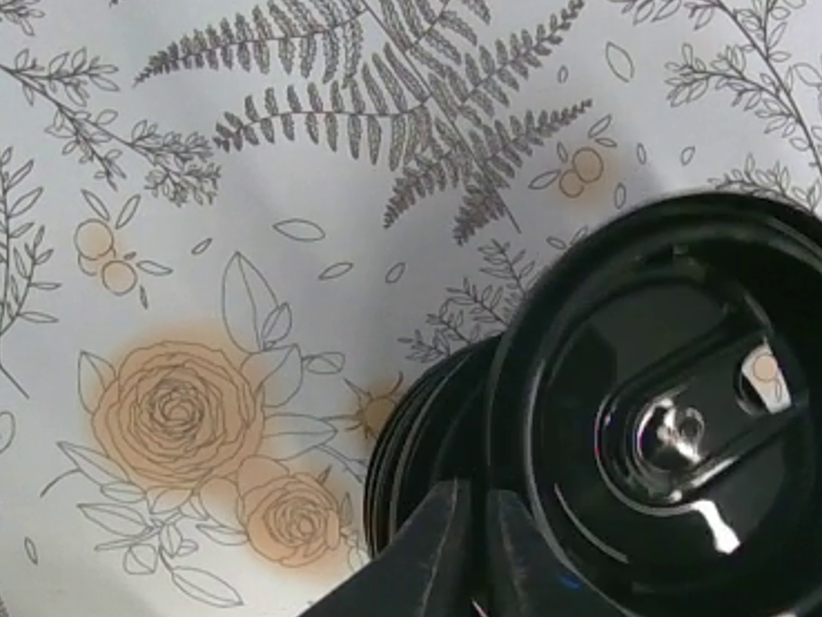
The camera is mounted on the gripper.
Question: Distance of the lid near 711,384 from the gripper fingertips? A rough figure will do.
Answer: 53 millimetres

